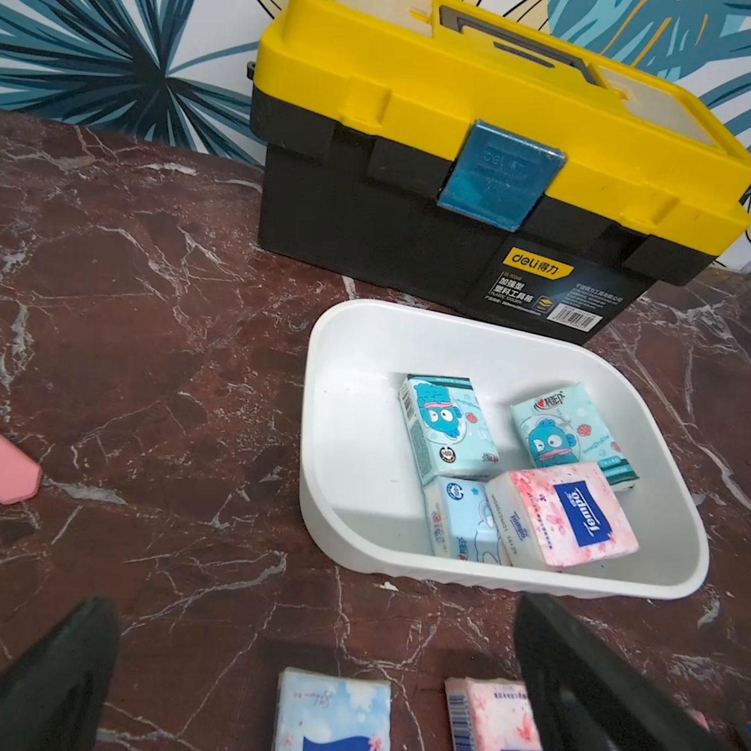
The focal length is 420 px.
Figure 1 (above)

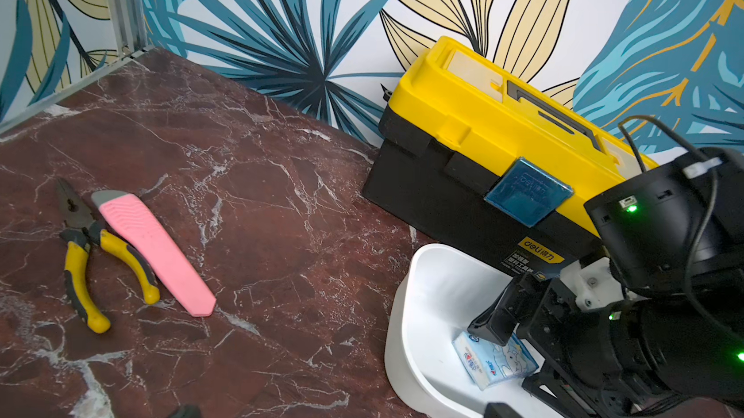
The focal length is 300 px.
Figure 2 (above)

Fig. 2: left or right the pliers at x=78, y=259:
left
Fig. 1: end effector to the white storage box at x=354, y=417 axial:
0.201 m
